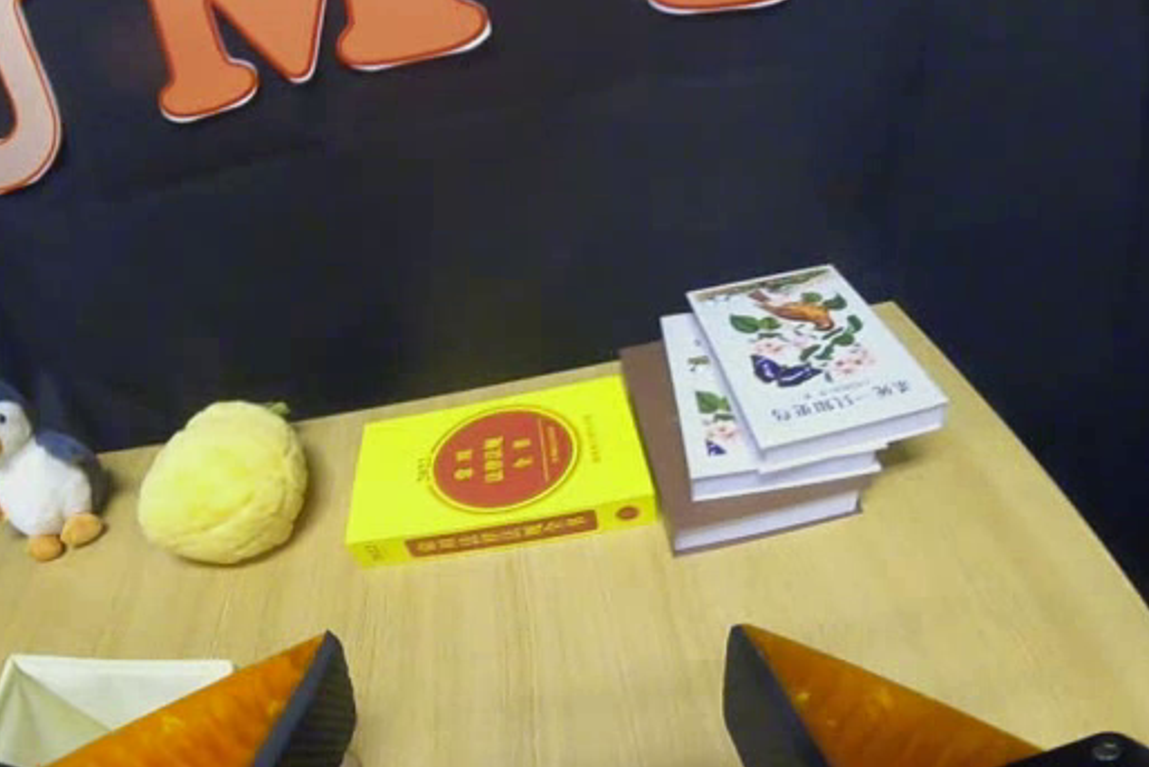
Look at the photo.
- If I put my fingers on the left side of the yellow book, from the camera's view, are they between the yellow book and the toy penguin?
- yes
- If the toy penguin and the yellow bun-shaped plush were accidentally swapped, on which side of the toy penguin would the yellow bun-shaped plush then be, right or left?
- left
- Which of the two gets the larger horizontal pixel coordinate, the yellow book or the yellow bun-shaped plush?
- the yellow book
